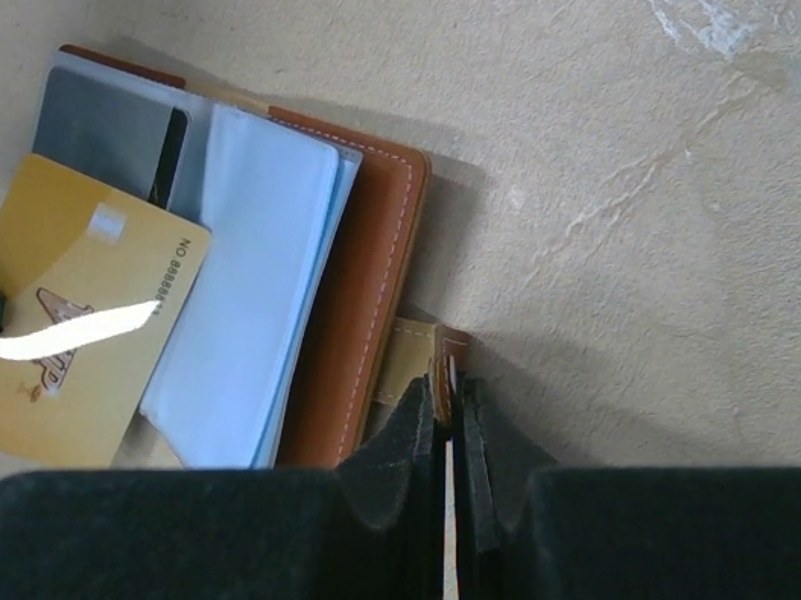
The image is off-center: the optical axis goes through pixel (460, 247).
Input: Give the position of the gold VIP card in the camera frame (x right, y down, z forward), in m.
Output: (-0.102, 0.003, 0.181)
